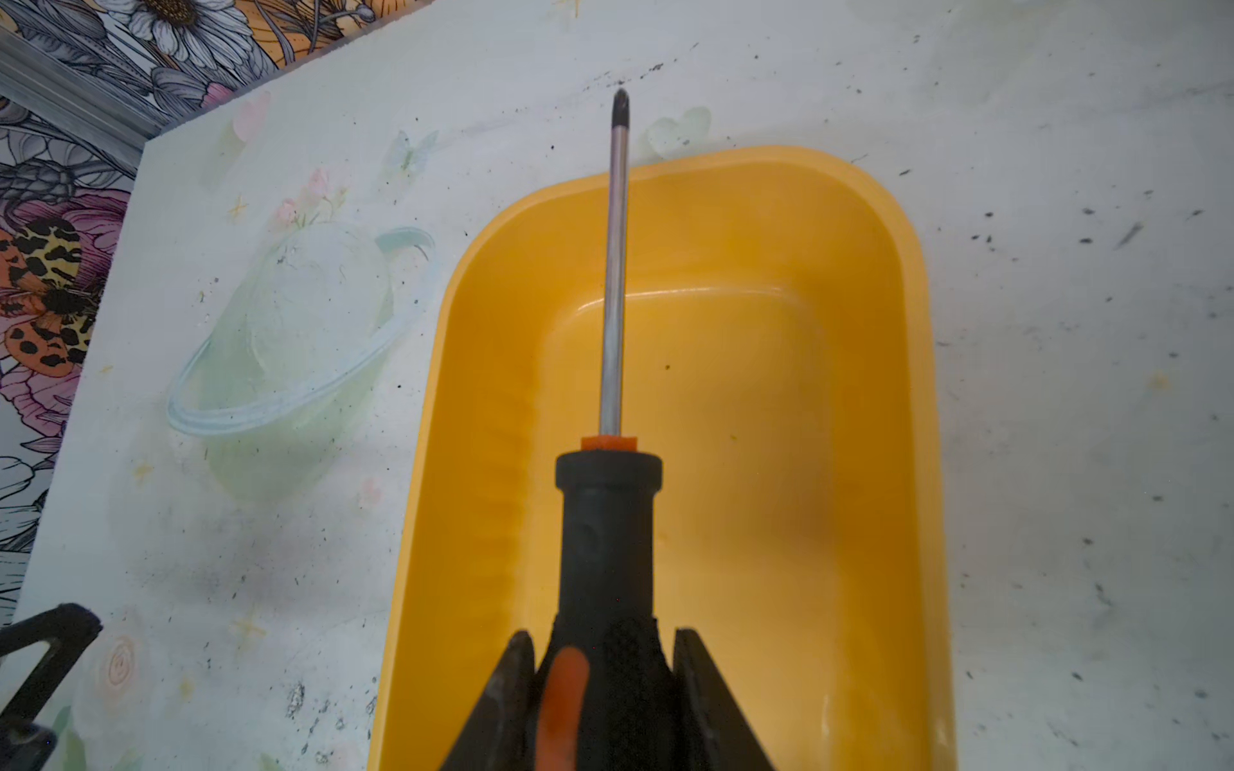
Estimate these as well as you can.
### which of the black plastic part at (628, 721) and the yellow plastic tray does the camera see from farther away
the yellow plastic tray

